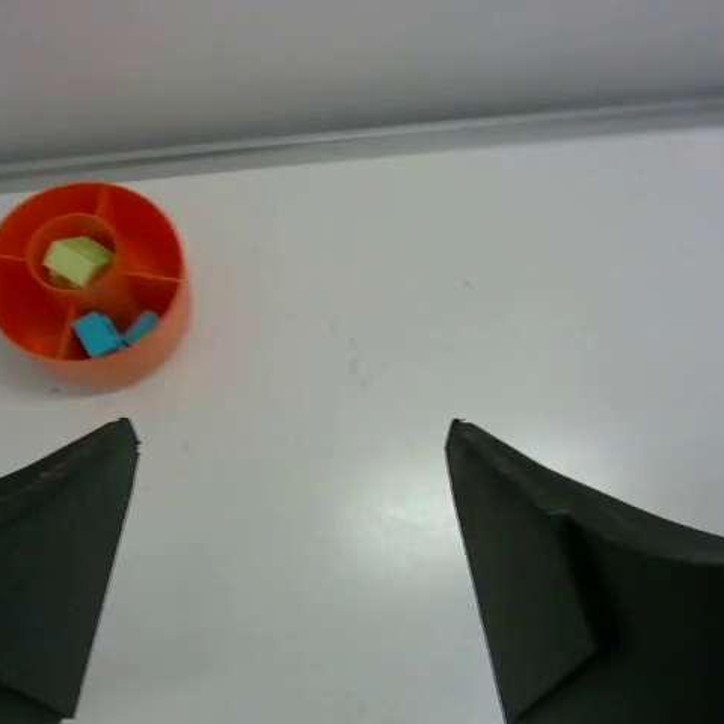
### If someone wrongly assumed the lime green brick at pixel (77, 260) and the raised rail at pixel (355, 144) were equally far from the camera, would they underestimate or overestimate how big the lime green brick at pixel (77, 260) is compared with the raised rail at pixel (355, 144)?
overestimate

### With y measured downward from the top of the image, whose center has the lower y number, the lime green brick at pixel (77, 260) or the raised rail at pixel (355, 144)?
the raised rail

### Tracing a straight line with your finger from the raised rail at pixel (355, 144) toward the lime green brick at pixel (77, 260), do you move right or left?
left

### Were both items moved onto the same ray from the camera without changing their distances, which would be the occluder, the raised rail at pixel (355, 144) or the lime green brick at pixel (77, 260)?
the lime green brick

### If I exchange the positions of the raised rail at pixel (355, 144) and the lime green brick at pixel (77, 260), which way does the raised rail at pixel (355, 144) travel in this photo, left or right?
left

